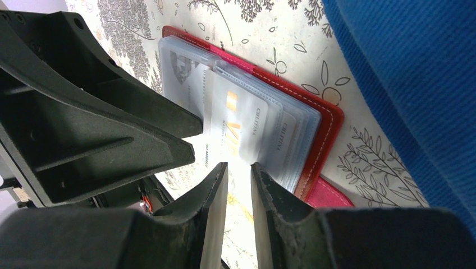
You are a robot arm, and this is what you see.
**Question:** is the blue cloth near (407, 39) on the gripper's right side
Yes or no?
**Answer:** yes

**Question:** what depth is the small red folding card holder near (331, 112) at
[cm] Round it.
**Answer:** 11

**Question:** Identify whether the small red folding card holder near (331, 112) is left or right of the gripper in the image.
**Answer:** right

